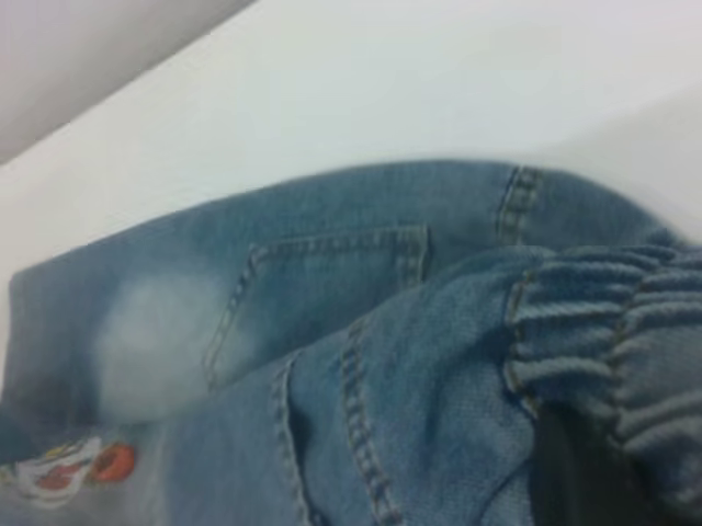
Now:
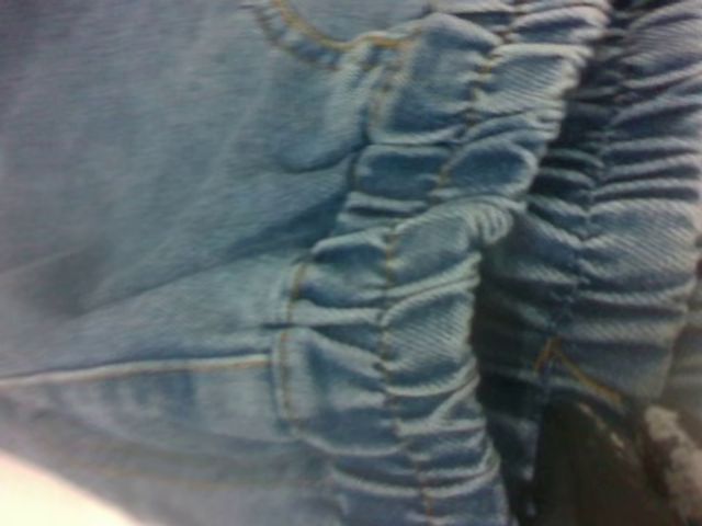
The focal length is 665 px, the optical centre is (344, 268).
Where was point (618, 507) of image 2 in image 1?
on the gripper
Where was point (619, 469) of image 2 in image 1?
on the gripper
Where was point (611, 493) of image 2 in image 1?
on the gripper
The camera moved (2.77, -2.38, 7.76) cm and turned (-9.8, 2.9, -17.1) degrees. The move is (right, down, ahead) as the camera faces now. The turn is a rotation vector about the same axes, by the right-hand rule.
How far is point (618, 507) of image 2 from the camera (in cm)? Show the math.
Same point in image 1: it moves with the camera, so can't triangulate
Depth by eye ≈ 9.0 cm
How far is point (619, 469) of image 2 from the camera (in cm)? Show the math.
Same point in image 1: it moves with the camera, so can't triangulate
Depth by eye ≈ 10.0 cm
